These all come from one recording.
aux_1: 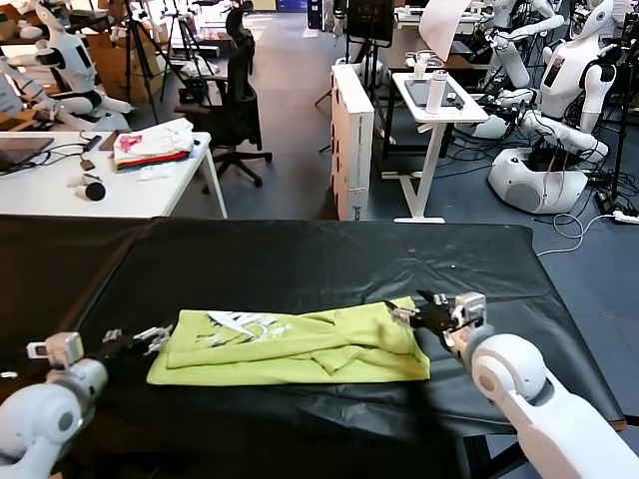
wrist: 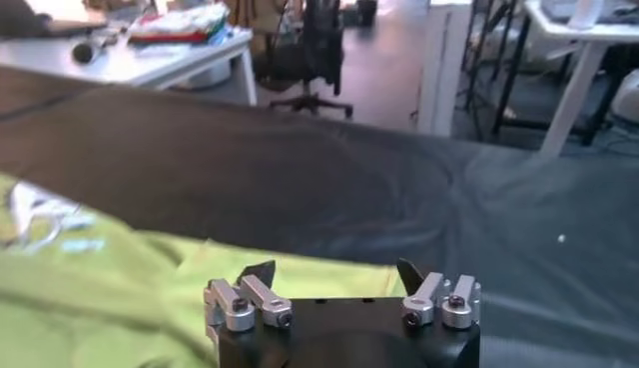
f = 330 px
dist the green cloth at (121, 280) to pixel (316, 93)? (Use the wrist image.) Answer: 2359 mm
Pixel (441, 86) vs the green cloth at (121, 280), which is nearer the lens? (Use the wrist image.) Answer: the green cloth at (121, 280)
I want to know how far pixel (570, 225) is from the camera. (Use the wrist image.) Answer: 360 mm
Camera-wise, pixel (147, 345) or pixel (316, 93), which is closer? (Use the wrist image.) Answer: pixel (147, 345)
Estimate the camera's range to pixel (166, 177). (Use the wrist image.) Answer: 466 mm
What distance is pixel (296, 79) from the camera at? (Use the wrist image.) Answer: 1923 mm
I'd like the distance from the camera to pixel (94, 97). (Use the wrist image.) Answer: 725 mm
